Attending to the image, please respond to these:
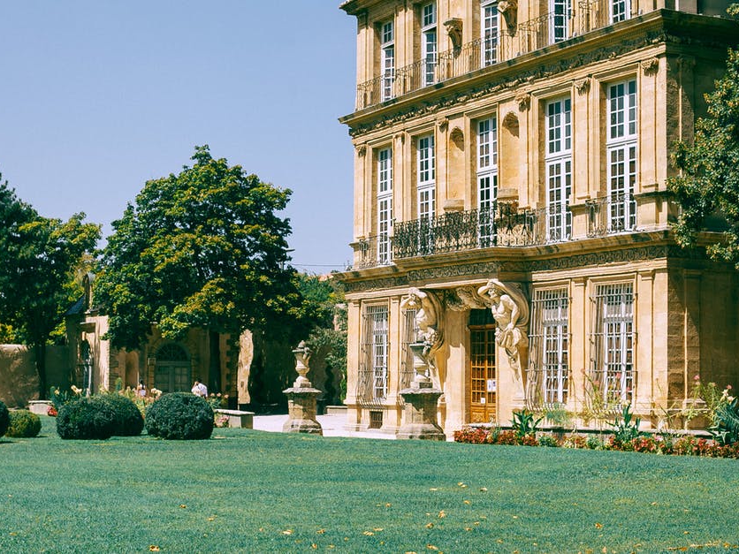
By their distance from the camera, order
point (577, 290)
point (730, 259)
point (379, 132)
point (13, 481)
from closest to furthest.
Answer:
1. point (13, 481)
2. point (730, 259)
3. point (577, 290)
4. point (379, 132)

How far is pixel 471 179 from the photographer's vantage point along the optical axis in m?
32.1

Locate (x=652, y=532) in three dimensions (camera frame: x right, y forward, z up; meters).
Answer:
(2.59, 11.79, -2.34)

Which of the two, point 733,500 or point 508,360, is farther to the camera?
point 508,360

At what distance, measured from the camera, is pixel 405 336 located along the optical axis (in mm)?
33735

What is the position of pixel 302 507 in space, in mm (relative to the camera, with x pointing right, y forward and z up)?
(-710, 13648, -2454)

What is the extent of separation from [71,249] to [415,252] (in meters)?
29.4

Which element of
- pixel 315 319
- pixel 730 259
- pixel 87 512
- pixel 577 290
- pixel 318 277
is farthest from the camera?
pixel 318 277

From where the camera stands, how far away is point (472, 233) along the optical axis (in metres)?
31.2

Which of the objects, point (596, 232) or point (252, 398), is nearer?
point (596, 232)

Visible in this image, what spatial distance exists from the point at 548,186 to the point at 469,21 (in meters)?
5.38

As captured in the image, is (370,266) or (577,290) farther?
(370,266)

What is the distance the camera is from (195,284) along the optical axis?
49.9 metres

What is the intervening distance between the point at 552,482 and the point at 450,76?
18348 mm

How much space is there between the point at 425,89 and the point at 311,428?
9387 mm

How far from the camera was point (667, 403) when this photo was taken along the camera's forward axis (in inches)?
1011

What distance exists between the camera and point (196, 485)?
16.1 m

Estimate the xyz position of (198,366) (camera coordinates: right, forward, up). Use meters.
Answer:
(-7.36, 55.15, -3.84)

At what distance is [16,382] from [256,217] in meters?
13.5

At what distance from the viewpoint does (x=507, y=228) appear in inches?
1192

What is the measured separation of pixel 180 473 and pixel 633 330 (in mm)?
12083

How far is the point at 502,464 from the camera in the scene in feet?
63.0

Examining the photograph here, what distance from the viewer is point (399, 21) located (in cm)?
3520
